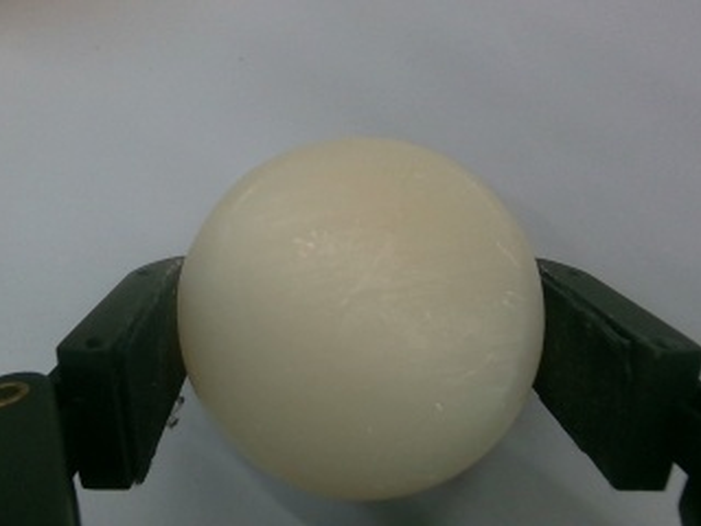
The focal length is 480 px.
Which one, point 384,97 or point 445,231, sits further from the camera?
point 384,97

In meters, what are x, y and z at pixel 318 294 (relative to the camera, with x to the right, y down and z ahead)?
(-0.005, 0.005, 0.075)

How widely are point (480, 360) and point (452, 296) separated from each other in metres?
0.011

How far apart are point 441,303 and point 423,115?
6.8 centimetres

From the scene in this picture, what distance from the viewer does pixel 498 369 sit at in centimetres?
7.9

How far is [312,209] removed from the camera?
7.8 cm

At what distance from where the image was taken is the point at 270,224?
7.8cm

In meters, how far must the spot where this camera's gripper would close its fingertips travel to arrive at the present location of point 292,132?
0.046

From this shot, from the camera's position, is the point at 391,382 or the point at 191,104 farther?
the point at 191,104

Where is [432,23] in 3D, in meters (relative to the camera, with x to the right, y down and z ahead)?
(0.023, -0.068, 0.136)

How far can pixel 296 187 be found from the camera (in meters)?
0.080

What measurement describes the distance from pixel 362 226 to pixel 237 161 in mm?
60

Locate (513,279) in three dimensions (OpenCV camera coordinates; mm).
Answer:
(27, 3, 82)

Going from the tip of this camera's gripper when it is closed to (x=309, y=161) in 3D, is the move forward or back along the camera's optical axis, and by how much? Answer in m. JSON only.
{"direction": "back", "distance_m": 0.029}

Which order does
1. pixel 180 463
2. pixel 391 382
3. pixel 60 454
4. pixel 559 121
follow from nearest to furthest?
pixel 60 454, pixel 391 382, pixel 180 463, pixel 559 121

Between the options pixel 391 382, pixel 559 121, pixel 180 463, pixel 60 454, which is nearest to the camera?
pixel 60 454

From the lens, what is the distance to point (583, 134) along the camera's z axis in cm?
12.6

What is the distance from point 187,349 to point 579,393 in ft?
0.217

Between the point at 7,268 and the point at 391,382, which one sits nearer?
the point at 391,382

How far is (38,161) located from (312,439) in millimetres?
109

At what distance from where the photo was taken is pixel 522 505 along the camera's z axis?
102 millimetres

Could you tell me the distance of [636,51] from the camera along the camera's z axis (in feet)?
0.436

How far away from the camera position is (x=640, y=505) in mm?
86

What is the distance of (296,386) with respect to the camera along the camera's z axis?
7.5 centimetres

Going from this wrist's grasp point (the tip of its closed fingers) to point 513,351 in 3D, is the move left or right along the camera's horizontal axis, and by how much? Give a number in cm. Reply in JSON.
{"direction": "right", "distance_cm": 2.6}

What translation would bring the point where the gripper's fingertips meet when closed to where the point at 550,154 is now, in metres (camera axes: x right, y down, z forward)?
(0.050, -0.034, 0.012)

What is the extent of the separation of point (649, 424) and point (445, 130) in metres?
0.083
